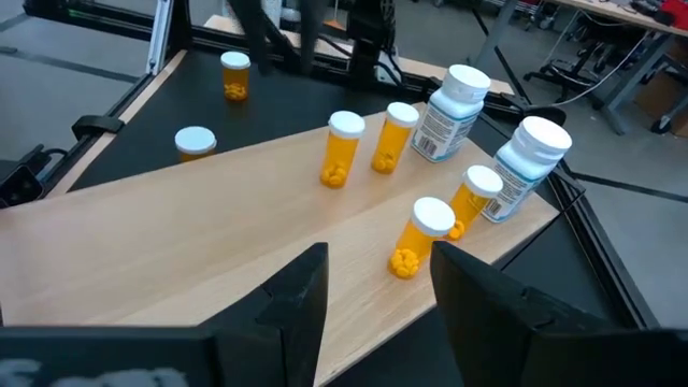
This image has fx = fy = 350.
Would sliding the round white cap at (195, 139) a little leftward in the image bring it nearer to the orange pill bottle at (431, 221)?
no
Suppose this picture is shown in a mirrored, selfie-style preview. Does the orange pill bottle at (431, 221) appear on the left or right side of the round white cap at (195, 139)?
left
Suppose a sound pulse were emitted from the camera. Which would it hit later, the round white cap at (195, 139) or the orange pill bottle at (431, 221)?
the round white cap
